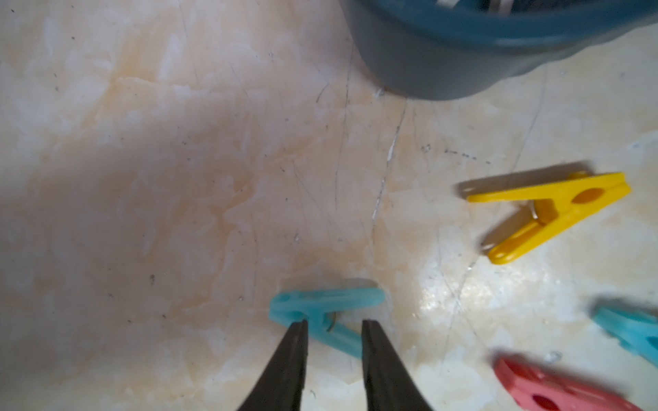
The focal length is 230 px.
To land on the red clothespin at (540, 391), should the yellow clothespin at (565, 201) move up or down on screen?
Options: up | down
down
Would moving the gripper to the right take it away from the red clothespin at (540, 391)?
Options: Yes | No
No
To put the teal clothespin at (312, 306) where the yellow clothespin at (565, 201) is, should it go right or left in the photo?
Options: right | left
right
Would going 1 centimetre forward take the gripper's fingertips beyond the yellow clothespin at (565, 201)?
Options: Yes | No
No
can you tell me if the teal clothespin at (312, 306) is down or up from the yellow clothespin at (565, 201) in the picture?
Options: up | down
down
